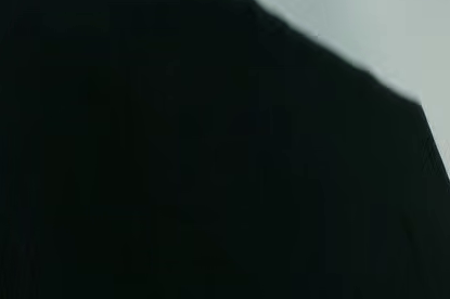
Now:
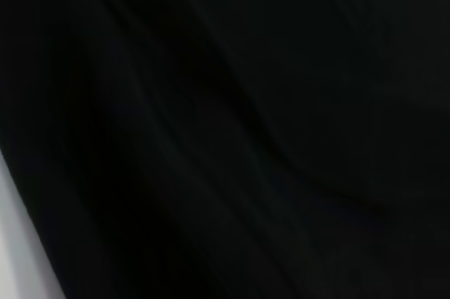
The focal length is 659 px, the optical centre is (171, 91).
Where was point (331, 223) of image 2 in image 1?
out of view
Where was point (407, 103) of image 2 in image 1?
[327, 247]
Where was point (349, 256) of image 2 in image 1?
out of view
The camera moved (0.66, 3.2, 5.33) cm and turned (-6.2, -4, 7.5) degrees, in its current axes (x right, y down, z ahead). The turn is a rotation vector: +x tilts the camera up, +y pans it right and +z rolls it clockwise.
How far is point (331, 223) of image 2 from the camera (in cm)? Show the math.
Same point in image 1: out of view, so can't triangulate
Depth by eye ≈ 29.5 cm
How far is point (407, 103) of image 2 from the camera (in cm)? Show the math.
Same point in image 1: (327, 247)
Lens distortion: small
Corrected for the turn = (327, 247) rotated by (6.2, 4, -7.5) degrees = (388, 151)
Parallax in y = 151 - 103 = 48 px
Pixels from centre = 151 - 91 = 60 px
Depth = (focal length · move down - pixels from centre · move ahead) / parallax = (659 · 3.2 - 60 · 5.33) / 48 = (2108.8 - 319.8) / 48 = 1789 / 48 = 37.3 cm
